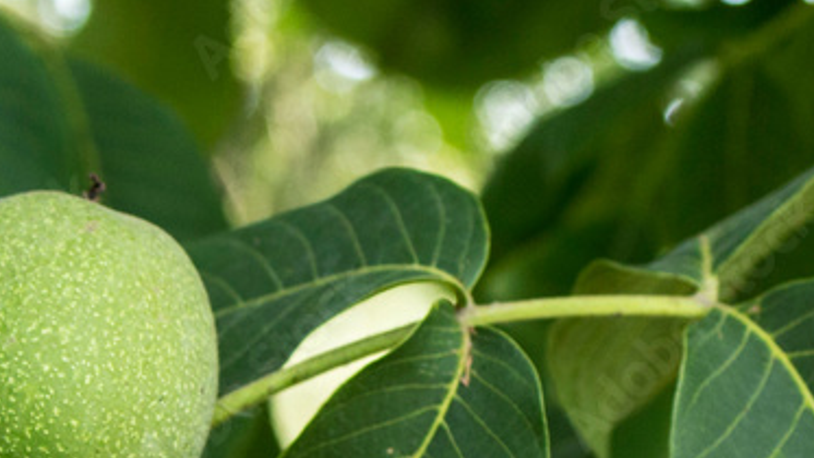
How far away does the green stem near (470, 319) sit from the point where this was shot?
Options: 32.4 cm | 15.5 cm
32.4 cm
